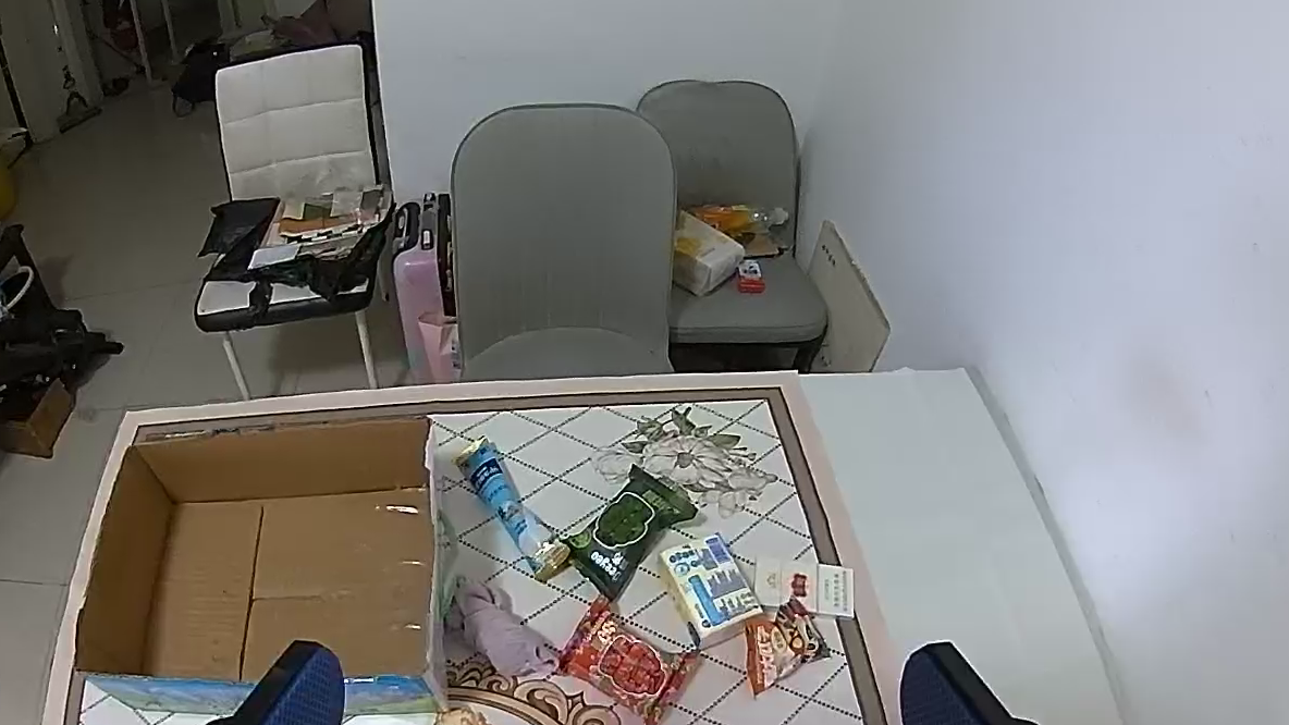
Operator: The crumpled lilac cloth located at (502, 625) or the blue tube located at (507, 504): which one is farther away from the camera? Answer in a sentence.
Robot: The blue tube is farther.
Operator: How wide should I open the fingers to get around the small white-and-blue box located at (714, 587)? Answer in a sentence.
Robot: That'd be about 70 millimetres.
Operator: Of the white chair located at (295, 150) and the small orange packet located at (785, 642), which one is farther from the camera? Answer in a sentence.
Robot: That's the white chair.
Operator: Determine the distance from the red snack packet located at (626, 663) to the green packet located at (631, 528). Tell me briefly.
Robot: About 136 millimetres, straight-line.
